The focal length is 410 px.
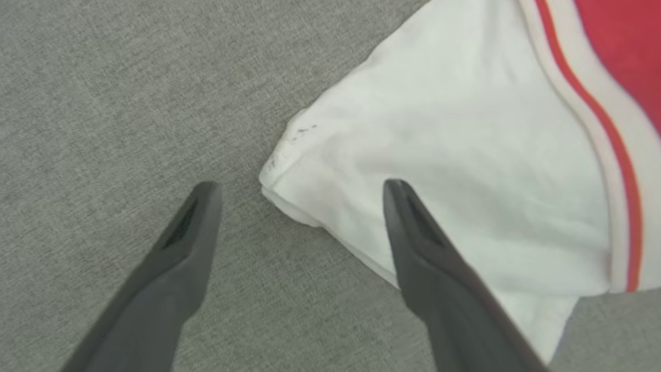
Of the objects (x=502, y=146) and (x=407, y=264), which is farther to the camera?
(x=502, y=146)

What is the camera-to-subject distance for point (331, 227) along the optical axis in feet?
0.494

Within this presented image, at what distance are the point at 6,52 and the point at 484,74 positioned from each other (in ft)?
0.608

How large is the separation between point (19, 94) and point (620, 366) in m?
0.260

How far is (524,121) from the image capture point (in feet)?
0.482

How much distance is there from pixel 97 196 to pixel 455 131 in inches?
5.33

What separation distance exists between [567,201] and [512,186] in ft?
0.058

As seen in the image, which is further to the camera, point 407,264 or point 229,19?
point 229,19

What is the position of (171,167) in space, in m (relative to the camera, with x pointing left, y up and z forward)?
(0.060, 0.007, 0.149)

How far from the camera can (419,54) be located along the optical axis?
0.498ft

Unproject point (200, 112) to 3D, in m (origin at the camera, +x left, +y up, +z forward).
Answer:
(0.049, 0.028, 0.149)

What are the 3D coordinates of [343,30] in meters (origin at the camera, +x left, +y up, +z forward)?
(-0.005, 0.059, 0.152)

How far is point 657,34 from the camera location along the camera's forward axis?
15.2 cm

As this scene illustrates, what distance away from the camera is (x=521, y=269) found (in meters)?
0.158

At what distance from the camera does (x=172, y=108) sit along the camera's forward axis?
0.148m

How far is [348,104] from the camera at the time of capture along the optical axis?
15.0 cm

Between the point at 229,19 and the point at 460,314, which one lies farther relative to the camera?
the point at 229,19

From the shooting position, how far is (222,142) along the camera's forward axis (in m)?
0.150

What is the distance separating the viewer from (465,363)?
0.068 metres

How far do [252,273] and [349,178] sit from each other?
2.02 inches

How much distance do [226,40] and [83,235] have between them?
0.093m
